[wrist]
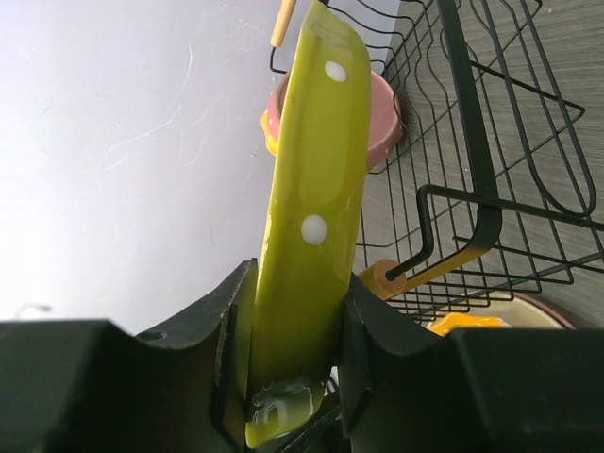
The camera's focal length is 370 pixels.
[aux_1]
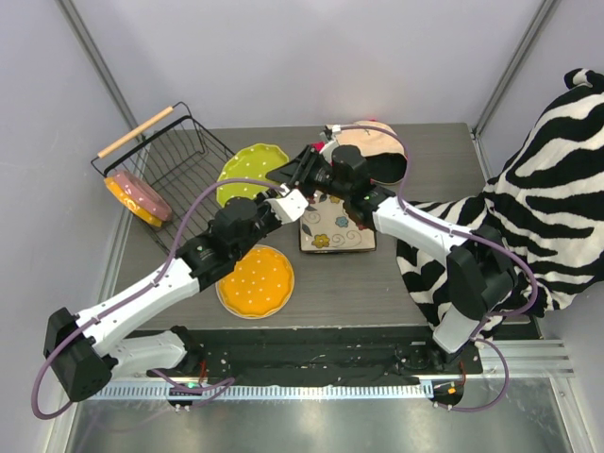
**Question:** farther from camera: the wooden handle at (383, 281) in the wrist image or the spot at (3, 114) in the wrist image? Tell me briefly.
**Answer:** That would be the spot at (3, 114) in the wrist image.

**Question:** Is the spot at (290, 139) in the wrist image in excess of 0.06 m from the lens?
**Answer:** Yep

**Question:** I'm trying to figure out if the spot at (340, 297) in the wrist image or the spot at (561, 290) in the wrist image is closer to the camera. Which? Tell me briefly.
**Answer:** The spot at (340, 297) in the wrist image, by the look of it.

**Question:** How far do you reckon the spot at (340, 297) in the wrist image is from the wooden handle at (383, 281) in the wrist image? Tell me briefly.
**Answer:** I'd say 0.079 m.

